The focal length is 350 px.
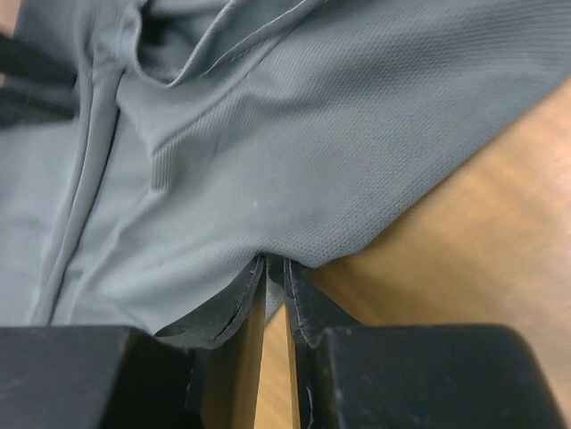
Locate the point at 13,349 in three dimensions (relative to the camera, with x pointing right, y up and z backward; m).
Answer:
(-0.026, -0.012, -0.033)

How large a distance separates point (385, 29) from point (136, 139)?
5.08 inches

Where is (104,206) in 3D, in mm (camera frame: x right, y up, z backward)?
(-103, 6, -198)

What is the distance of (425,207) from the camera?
4.95 inches

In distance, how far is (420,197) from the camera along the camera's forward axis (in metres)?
0.12

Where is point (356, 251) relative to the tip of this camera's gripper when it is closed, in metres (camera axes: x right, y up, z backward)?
(0.032, 0.006, 0.012)

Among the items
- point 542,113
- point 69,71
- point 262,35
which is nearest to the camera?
point 542,113

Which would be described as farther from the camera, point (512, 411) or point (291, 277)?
point (291, 277)

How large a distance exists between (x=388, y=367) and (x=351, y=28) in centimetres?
12.1

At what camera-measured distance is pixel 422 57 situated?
0.388 ft

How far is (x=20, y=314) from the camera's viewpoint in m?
0.25

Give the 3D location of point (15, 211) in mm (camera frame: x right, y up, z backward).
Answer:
(-186, 4, -239)

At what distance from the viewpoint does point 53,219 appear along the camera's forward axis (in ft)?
0.72

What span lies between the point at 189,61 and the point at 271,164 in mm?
53

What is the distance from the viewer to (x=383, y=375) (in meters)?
0.03

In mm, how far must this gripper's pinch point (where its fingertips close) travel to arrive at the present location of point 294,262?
18

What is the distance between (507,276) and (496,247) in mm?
10

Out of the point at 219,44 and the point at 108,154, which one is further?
the point at 108,154

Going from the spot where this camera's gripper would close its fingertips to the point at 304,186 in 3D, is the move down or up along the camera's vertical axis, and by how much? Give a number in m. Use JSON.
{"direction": "up", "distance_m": 0.032}

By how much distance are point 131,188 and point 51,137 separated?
0.244 feet

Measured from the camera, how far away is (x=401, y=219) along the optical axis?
13.1cm

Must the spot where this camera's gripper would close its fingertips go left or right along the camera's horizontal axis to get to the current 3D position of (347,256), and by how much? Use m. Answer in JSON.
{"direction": "right", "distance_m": 0.029}

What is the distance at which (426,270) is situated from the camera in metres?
0.12

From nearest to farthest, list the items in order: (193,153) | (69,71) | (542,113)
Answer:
1. (542,113)
2. (193,153)
3. (69,71)

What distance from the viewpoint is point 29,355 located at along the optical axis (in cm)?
3.3

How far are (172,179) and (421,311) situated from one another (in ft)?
0.39
